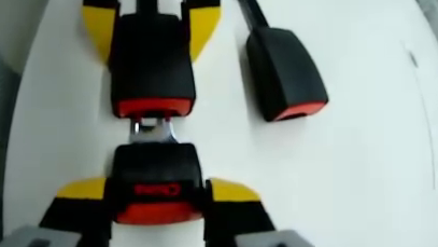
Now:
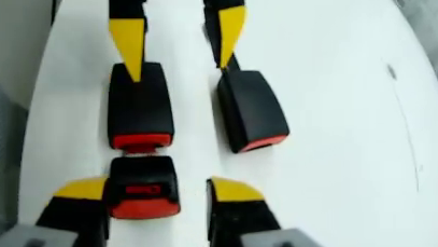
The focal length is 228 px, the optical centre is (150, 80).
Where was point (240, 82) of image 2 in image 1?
[272, 39]
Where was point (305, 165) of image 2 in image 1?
[337, 144]
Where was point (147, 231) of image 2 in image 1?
hidden
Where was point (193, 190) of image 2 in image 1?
[216, 169]
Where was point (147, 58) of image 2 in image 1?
[161, 10]
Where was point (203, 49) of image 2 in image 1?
[228, 6]
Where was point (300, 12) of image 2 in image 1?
out of view
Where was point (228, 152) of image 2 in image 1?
[260, 121]
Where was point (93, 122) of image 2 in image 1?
[98, 78]
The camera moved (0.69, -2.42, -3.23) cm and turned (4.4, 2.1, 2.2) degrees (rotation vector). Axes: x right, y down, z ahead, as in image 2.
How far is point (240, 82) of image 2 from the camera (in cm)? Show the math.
Same point in image 1: (272, 39)
Lens distortion: too large to triangulate
Depth by eye ≈ 19.3 cm
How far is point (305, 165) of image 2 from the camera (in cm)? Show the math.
Same point in image 1: (337, 144)
Lens distortion: too large to triangulate
Depth by eye ≈ 17.8 cm
